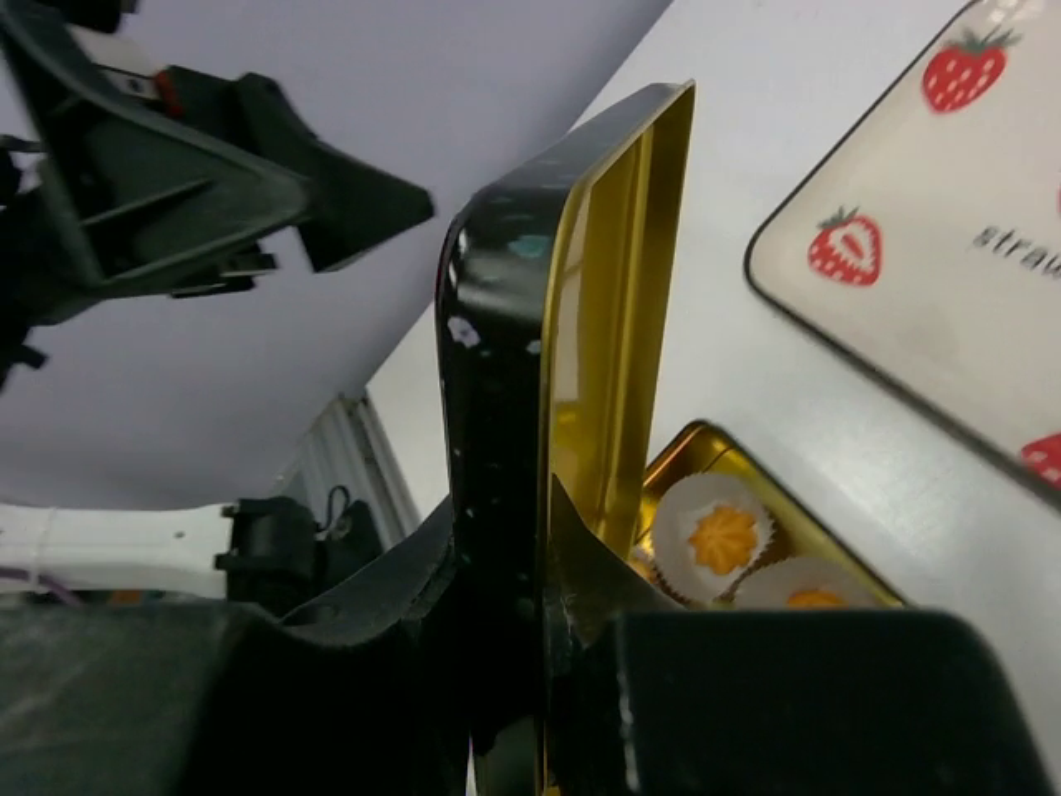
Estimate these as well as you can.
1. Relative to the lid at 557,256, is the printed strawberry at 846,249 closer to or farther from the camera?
farther
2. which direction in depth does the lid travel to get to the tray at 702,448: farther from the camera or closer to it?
farther
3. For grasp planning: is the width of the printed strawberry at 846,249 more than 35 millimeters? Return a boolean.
true
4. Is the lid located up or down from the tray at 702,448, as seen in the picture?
up
